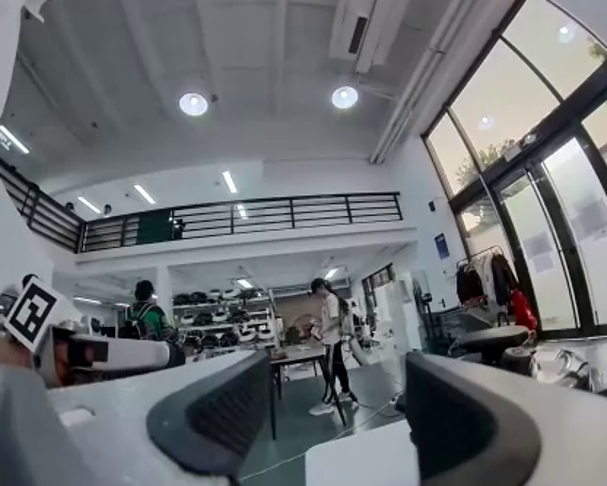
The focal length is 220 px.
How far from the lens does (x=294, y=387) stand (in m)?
3.279

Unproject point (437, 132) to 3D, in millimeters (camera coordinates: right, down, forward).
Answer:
(2903, -2519, 4071)

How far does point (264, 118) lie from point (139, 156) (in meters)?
3.594

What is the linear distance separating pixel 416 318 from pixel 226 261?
4492mm

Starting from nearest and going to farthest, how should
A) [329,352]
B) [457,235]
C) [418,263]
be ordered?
1. [329,352]
2. [457,235]
3. [418,263]

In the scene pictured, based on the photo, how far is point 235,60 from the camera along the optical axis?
4.008m

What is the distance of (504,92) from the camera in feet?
7.213

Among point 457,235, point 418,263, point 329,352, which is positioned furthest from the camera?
point 418,263

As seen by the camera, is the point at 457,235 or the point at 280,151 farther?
the point at 280,151

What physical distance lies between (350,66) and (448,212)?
12.849ft

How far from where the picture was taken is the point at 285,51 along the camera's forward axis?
389.8 cm

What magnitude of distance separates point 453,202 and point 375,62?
10.607ft

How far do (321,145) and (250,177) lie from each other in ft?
7.071

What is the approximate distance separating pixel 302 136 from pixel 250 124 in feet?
4.816

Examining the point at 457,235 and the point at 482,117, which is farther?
the point at 457,235

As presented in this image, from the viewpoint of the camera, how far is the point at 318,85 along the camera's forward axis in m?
4.702

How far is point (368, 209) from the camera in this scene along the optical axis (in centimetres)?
538.7

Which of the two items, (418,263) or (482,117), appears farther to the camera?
(418,263)

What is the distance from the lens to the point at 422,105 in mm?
3857

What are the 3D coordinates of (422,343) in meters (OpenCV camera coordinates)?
(2.473, 2.152, 3.987)

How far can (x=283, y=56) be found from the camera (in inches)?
156.08

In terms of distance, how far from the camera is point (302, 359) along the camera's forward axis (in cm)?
198.6

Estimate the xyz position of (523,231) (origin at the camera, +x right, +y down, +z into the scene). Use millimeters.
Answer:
(3231, -197, 2336)
